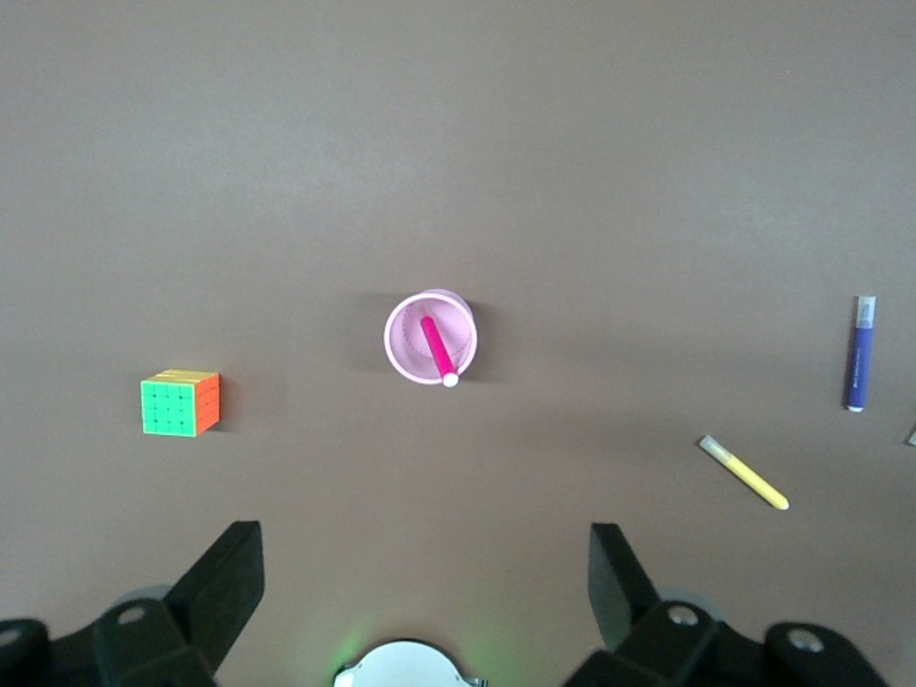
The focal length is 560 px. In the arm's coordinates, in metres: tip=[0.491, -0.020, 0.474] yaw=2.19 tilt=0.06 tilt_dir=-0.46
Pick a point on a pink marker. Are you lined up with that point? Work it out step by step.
Pink marker: pixel (444, 364)
Where the gripper would land: (475, 355)
Gap right in the image: about -0.027 m
Gap up in the image: about 0.005 m
Image right, in the arm's axes = (cos(yaw), sin(yaw)) = (cos(2.19), sin(2.19)) = (-0.580, 0.814)
Image up, in the arm's axes = (-sin(yaw), cos(yaw)) = (-0.814, -0.580)
Move = gap right * image right + gap up * image up = -0.027 * (-0.580, 0.814) + 0.005 * (-0.814, -0.580) = (0.012, -0.025) m
Target = tip + move = (0.491, -0.020) + (0.012, -0.025) = (0.503, -0.045) m
Distance to move = sqrt(0.012^2 + (-0.025)^2) = 0.028 m
Lined up (within 0.02 m)? 0.028 >= 0.02, so no
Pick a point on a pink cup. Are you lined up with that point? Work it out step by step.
Pink cup: pixel (408, 351)
Where the gripper would land: (475, 355)
Gap right in the image: about -0.071 m
Gap up in the image: about 0.010 m
Image right, in the arm's axes = (cos(yaw), sin(yaw)) = (cos(2.19), sin(2.19)) = (-0.580, 0.814)
Image up, in the arm's axes = (-sin(yaw), cos(yaw)) = (-0.814, -0.580)
Move = gap right * image right + gap up * image up = -0.071 * (-0.580, 0.814) + 0.010 * (-0.814, -0.580) = (0.033, -0.064) m
Target = tip + move = (0.491, -0.020) + (0.033, -0.064) = (0.524, -0.084) m
Distance to move = sqrt(0.033^2 + (-0.064)^2) = 0.072 m
Lined up (within 0.02 m)? 0.072 >= 0.02, so no
